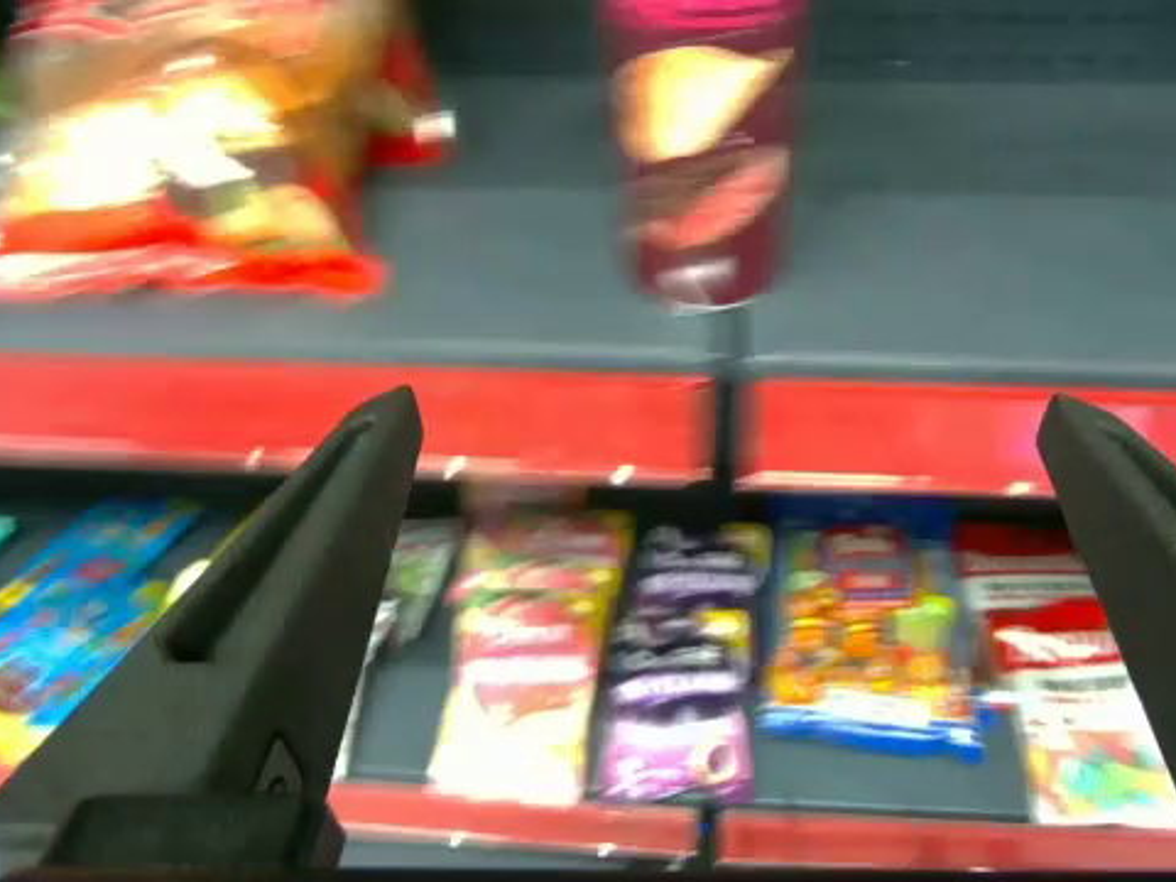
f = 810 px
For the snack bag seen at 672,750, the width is 12 cm.
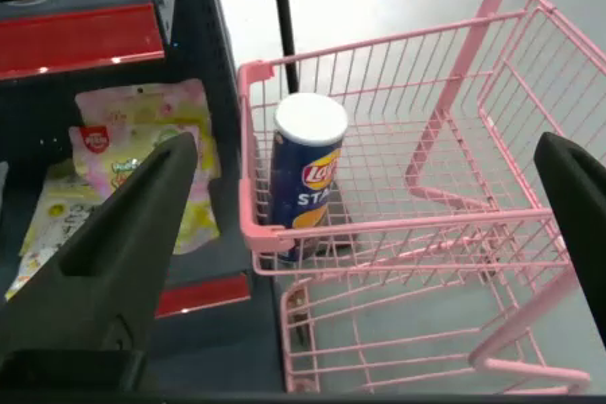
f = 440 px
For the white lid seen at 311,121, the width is 6 cm.
